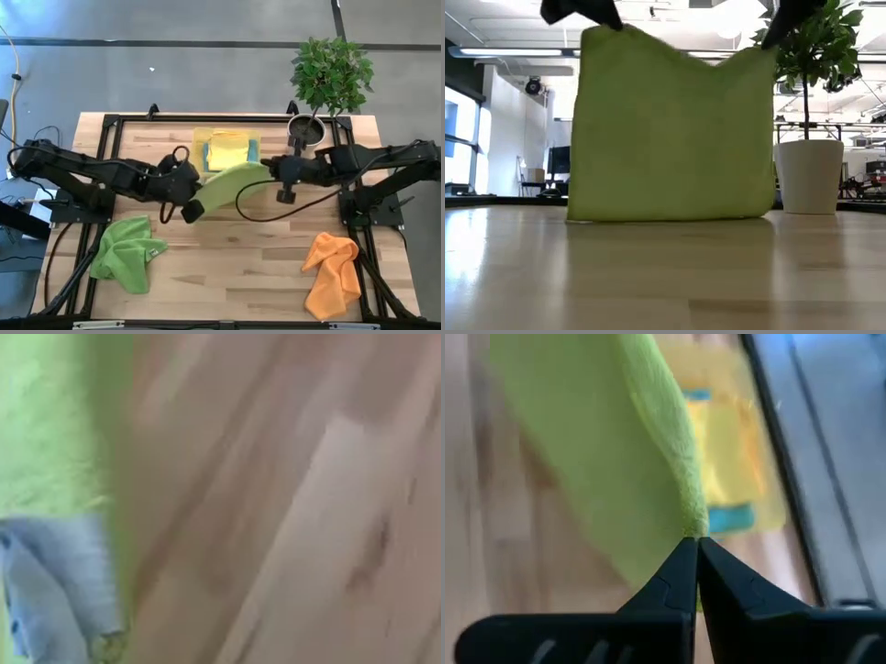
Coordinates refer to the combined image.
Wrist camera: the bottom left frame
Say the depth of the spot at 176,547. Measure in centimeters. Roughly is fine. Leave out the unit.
40
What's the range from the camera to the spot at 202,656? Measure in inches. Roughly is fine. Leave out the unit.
15
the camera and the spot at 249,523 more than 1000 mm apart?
No.
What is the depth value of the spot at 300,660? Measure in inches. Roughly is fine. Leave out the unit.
15
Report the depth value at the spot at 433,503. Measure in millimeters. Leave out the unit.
451
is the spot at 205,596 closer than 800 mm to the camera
Yes.
